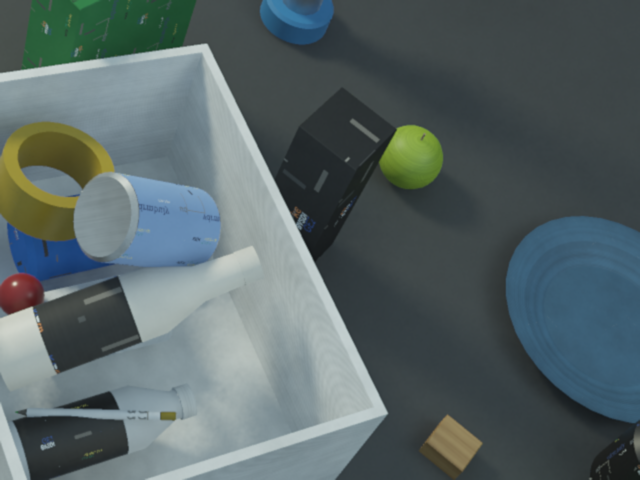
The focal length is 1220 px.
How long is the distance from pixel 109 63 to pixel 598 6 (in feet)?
2.583

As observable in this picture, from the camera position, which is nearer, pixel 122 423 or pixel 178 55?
pixel 122 423

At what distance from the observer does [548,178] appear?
1433 millimetres

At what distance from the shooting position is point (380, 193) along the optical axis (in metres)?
1.344

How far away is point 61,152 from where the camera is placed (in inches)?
44.26

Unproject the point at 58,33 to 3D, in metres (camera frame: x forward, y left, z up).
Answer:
(1.125, 0.241, 0.191)

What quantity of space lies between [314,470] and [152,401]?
152 millimetres

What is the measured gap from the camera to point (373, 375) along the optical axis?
3.983 feet

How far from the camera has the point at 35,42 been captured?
1.162 m

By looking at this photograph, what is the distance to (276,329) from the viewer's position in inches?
44.54

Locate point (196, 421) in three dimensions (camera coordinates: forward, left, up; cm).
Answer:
(112.6, 11.4, -16.8)

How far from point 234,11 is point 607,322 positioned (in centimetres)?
55.7

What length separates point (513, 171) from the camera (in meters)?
1.423

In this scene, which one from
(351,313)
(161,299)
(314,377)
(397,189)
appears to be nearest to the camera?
(161,299)

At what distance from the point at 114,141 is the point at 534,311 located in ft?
1.569

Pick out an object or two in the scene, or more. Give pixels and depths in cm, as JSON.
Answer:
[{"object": "block", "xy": [450, 447], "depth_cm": 116.8}]

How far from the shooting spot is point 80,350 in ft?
3.282

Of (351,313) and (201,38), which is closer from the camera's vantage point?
(351,313)
